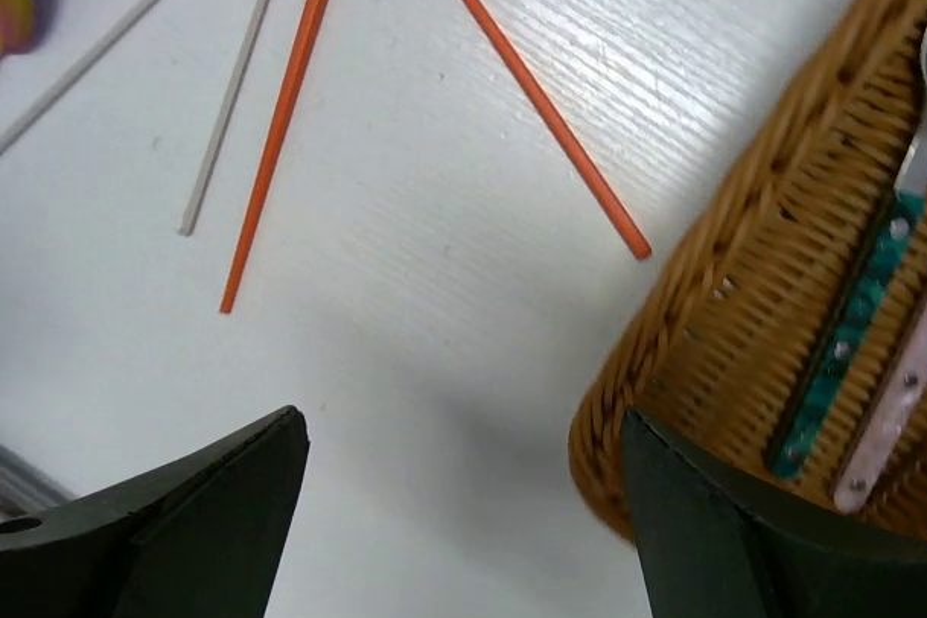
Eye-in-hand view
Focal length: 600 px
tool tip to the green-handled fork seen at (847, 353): 0.159m
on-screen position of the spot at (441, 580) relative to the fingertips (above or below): Below
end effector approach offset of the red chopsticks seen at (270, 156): 0.152m
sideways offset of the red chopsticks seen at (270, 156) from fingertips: Left 0.091m
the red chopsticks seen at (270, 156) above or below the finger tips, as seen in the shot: Above
